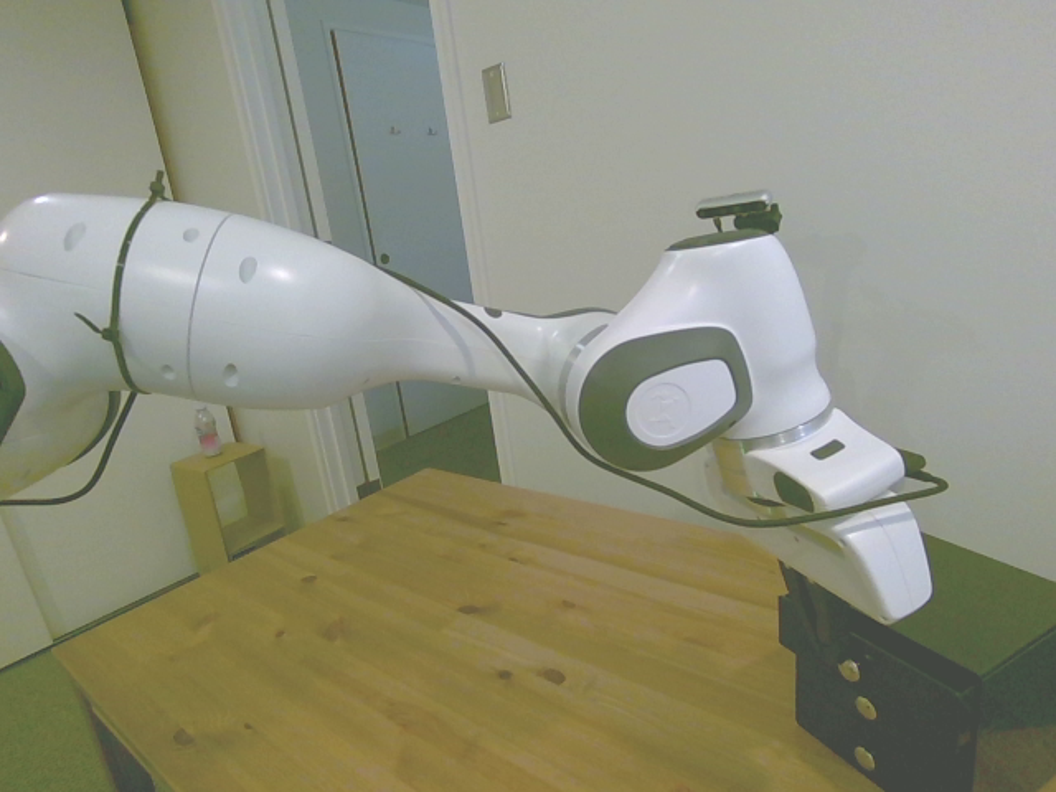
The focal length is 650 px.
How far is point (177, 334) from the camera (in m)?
0.324
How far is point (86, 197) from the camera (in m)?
0.335
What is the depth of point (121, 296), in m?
0.316
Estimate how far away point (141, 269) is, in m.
0.317
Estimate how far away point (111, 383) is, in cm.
34.5
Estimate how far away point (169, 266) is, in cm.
32.0
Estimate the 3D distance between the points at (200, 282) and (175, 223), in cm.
3.3
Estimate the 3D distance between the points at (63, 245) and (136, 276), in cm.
3.7
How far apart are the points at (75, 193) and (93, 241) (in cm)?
4.5
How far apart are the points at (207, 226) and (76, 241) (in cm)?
5.8
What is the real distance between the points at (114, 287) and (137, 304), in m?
0.013
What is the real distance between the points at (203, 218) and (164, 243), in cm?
2.7
